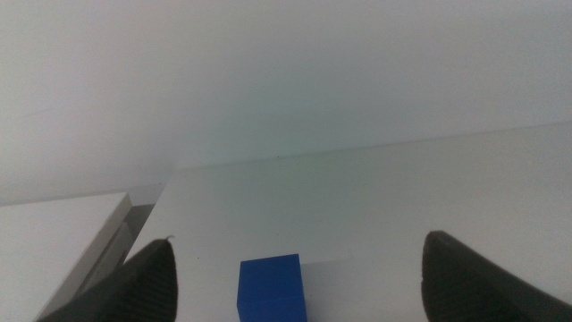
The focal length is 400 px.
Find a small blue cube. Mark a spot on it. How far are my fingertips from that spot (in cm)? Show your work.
Where the fingertips would meet: pixel (303, 260), depth ≈ 11.9 cm
Small blue cube: pixel (272, 288), depth ≈ 31.1 cm
Forward = object depth − fingertip depth = 31.1 − 11.9 = 19.2 cm
Right of the fingertips ≈ -1.8 cm
Down from the fingertips ≈ 6.8 cm
Total distance = √(forward² + right² + down²) = √(19.2² + (-1.8)² + 6.8²) = 20.4 cm
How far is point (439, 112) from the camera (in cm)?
61.7
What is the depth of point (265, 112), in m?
0.613
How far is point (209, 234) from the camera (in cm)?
48.4
